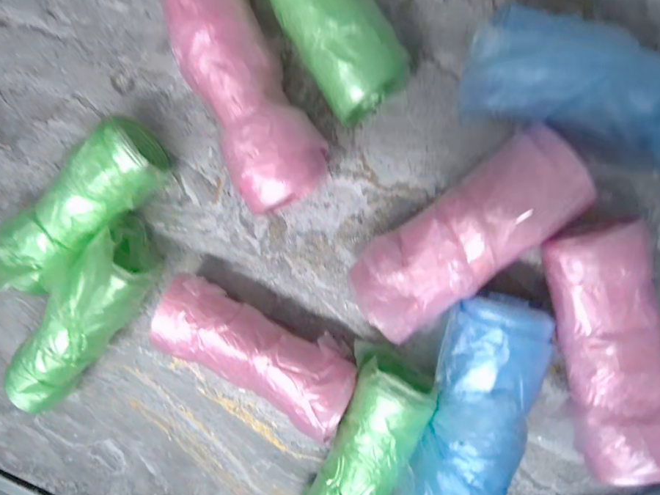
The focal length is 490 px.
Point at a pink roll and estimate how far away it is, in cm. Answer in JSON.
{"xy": [273, 144], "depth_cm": 21.2}
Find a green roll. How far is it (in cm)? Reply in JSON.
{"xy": [336, 24], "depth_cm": 20.3}
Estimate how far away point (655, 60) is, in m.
0.18
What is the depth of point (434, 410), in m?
0.22
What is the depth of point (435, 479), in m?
0.21
